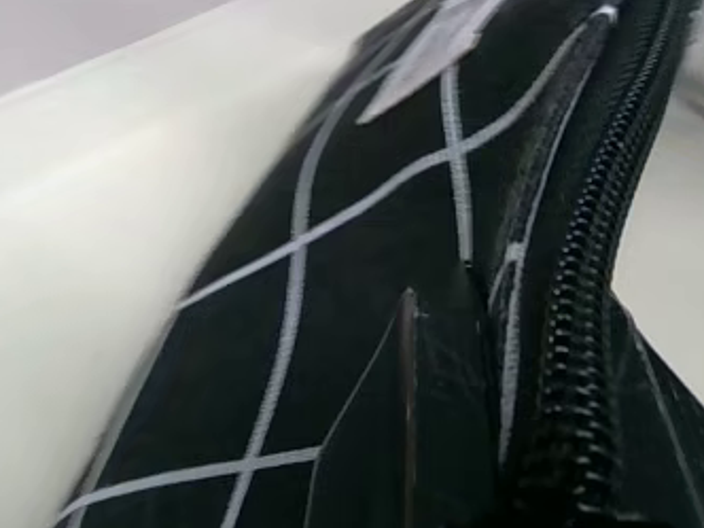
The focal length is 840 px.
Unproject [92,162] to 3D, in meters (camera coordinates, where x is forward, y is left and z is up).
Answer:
(0.250, 0.075, 0.030)

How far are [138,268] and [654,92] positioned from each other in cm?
14.8

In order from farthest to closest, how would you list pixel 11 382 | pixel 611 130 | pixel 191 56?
pixel 191 56, pixel 11 382, pixel 611 130

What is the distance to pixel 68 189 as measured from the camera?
0.783 ft

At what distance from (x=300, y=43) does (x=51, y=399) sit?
0.553ft

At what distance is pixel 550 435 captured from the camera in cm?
6.6

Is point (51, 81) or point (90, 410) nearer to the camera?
point (90, 410)

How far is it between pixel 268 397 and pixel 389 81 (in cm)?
7.9

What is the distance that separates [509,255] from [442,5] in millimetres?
119

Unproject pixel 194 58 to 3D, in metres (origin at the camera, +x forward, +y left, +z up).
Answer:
(0.297, 0.054, 0.072)

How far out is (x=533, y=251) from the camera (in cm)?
7.9

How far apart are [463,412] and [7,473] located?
124 millimetres

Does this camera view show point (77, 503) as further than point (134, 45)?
No

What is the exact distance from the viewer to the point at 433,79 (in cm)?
15.4

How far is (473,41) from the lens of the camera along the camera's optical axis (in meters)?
0.150

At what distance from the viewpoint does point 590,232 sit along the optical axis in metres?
0.077

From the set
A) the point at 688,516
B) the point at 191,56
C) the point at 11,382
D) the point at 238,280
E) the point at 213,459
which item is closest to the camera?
the point at 688,516

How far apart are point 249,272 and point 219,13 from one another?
0.195m

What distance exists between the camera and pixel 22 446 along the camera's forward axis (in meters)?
0.169

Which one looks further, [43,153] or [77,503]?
[43,153]

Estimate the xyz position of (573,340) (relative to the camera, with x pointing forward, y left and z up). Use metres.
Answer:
(0.070, -0.019, -0.006)

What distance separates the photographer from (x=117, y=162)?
24.9 cm

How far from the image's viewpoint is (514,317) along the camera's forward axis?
0.245 ft
